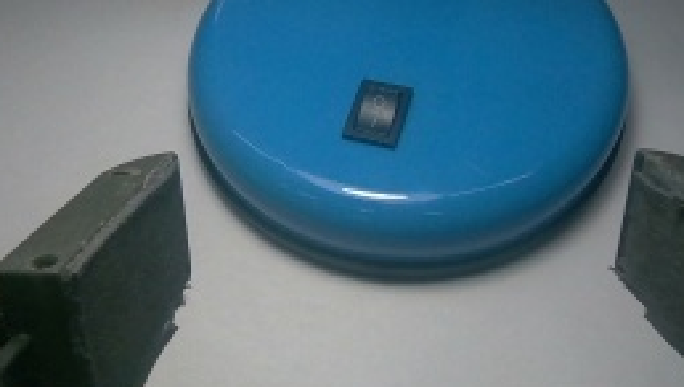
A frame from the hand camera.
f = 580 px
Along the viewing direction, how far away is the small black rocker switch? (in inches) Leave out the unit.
6.3
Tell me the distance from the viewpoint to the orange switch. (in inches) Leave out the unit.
not visible
